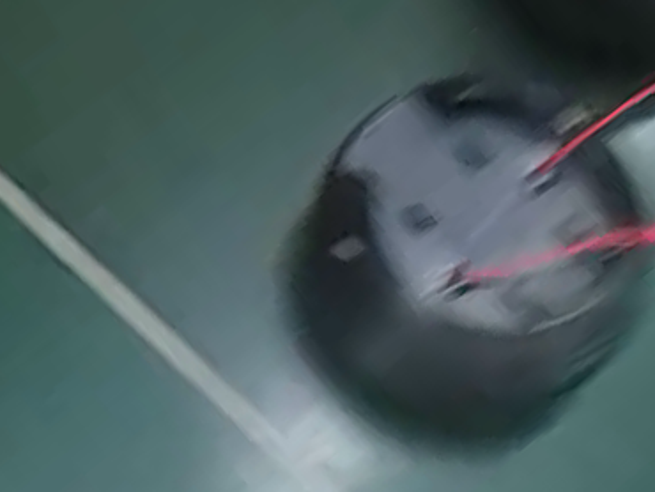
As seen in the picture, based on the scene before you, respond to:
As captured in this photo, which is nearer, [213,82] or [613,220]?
[613,220]

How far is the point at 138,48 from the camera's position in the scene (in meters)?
0.56

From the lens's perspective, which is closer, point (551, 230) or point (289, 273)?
point (551, 230)

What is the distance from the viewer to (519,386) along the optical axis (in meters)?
0.43

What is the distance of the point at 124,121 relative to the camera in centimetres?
53.3

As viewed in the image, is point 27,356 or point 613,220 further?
point 27,356

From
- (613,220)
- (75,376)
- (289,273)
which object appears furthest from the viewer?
(75,376)

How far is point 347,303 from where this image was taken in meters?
0.46

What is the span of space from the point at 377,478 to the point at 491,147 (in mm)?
180

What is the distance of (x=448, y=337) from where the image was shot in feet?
1.44

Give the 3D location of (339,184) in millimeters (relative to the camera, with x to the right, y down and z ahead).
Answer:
(4, -23, 436)

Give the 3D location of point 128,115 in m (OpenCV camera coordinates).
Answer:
(-0.095, -0.062, 0.535)

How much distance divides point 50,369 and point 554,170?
0.25 metres

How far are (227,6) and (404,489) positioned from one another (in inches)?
10.03

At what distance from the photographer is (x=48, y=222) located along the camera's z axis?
0.49 meters

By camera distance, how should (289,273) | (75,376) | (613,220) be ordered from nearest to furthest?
(613,220)
(289,273)
(75,376)

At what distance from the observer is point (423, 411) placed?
18.05 inches

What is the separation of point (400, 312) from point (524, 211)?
6.2 centimetres

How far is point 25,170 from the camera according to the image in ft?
1.63

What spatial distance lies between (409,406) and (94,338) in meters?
0.15

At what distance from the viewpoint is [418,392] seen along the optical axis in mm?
457

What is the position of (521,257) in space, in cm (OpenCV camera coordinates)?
(7.2, 0.4, 42.5)

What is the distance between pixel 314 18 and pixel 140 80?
0.09 meters
